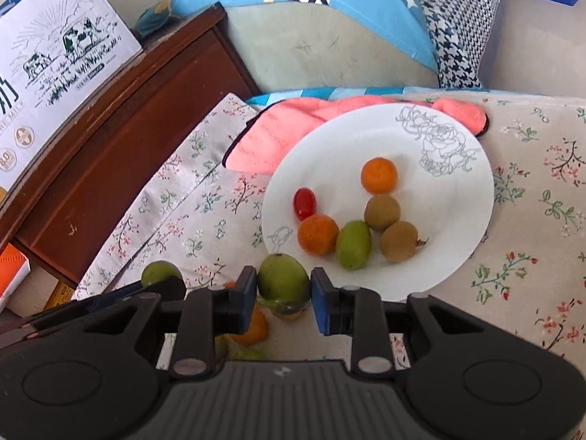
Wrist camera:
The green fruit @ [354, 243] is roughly 1.0 inches across.
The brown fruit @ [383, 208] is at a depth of 8.7 inches.
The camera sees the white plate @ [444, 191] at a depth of 8.9 inches.
